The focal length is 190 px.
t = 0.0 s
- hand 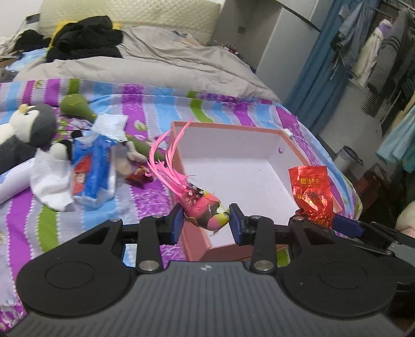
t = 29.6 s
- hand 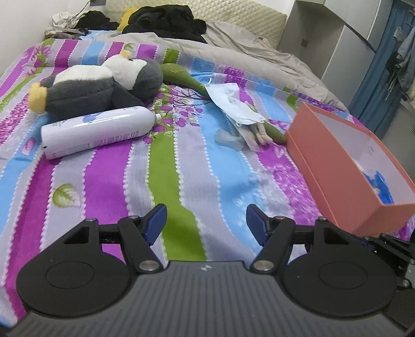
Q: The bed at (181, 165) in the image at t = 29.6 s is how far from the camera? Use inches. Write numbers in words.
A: thirteen inches
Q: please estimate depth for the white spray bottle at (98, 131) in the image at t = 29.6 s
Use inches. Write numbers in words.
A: eleven inches
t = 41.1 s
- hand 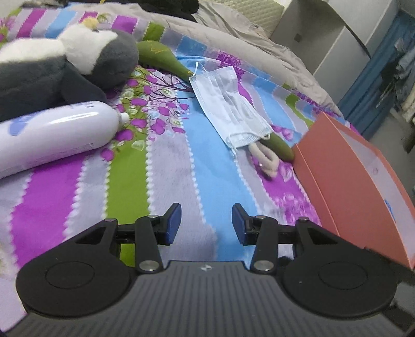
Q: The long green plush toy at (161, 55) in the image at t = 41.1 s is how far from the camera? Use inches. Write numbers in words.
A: fifteen inches
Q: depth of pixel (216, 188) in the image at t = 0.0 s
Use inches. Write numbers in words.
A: nineteen inches
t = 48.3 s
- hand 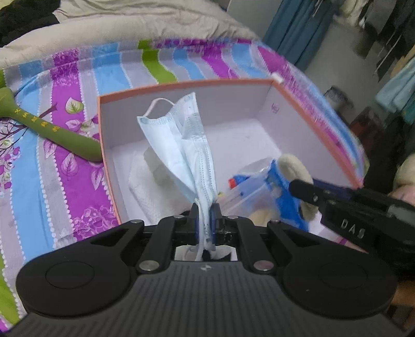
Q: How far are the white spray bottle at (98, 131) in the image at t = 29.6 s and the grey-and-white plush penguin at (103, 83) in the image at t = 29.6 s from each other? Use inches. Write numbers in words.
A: four inches
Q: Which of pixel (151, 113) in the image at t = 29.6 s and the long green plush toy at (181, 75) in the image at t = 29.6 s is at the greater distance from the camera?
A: the long green plush toy at (181, 75) in the image at t = 29.6 s
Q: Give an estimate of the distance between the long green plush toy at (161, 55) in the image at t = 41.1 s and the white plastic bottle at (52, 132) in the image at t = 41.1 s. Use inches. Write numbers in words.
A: twelve inches
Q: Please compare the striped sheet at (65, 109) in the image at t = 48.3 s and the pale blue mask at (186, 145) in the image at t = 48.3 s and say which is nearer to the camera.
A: the pale blue mask
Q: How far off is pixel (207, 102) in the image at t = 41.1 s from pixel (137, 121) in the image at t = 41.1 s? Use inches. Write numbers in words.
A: six inches
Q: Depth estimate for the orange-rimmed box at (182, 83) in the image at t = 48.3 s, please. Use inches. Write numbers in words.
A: eleven inches
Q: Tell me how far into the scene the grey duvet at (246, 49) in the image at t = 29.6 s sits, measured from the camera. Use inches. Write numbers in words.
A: thirty-seven inches
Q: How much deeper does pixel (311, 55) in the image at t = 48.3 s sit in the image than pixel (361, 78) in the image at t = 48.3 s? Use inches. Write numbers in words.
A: fourteen inches
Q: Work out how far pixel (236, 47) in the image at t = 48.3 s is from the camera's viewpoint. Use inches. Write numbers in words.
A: twenty-three inches
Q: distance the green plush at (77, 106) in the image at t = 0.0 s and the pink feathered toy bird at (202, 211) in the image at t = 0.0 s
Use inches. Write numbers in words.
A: twenty-three inches
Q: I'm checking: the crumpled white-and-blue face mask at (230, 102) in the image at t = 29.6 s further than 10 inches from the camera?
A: yes
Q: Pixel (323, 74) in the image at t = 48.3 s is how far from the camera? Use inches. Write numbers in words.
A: sixty-nine inches
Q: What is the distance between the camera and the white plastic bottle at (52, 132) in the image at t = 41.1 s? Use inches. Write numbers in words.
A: six inches
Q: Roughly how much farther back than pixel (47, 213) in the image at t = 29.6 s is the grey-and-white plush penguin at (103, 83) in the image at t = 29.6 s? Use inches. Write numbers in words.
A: five inches
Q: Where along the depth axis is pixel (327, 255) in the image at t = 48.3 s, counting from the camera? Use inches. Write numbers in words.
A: two inches
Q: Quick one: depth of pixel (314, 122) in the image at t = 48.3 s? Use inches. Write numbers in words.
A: twelve inches
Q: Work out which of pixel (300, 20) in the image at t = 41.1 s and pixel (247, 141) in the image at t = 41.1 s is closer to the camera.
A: pixel (247, 141) in the image at t = 41.1 s
